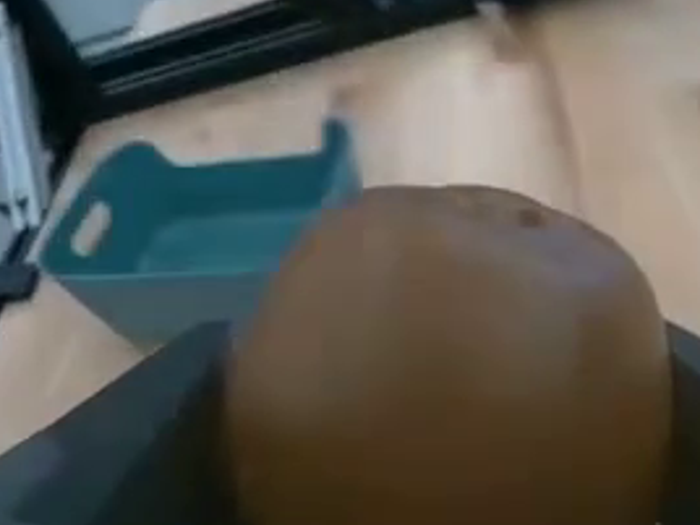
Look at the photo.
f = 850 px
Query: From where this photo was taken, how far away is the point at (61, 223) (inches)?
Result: I'd say 17.0 inches.
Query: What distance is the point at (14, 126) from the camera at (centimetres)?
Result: Depth: 55.5 centimetres.
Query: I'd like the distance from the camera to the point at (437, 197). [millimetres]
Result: 92 millimetres.
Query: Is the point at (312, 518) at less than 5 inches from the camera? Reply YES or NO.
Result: YES
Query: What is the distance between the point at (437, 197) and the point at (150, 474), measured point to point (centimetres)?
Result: Somewhere around 4.1 centimetres.
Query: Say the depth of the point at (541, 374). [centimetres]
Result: I'd estimate 7.9 centimetres.
